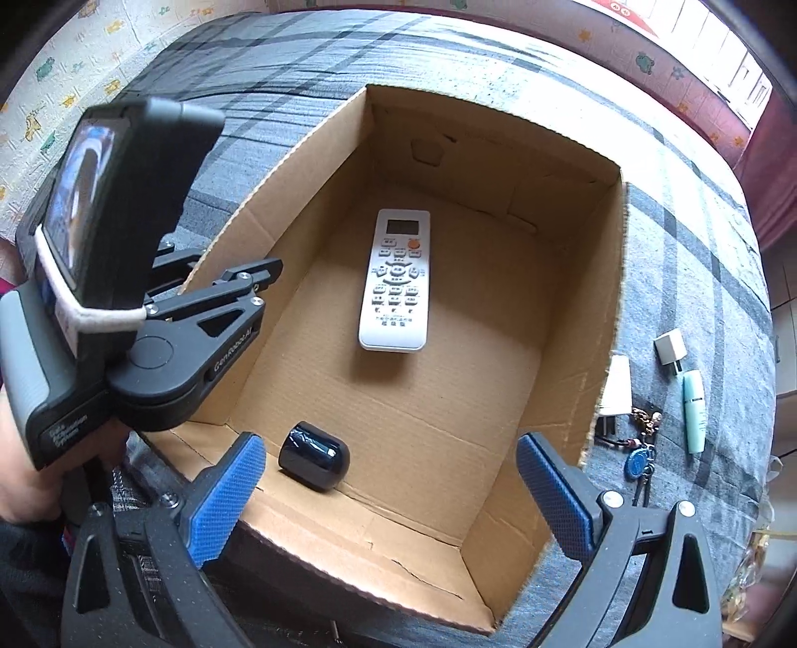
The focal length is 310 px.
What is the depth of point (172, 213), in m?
0.057
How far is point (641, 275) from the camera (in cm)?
24.9
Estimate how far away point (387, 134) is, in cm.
23.1
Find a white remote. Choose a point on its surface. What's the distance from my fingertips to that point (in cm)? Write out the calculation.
Where the fingertips would meet: pixel (395, 430), depth: about 12.9 cm
White remote: pixel (394, 313), depth: about 21.8 cm
Ahead = object depth - fingertip depth = 21.8 - 12.9 = 8.9 cm
Right of the fingertips: about 0.0 cm
Down from the fingertips: about -5.9 cm
Distance = sqrt(ahead^2 + right^2 + down^2) = sqrt(8.9^2 + 0.0^2 + (-5.9)^2) = 10.7 cm
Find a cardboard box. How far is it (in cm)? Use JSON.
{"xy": [433, 527], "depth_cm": 19.7}
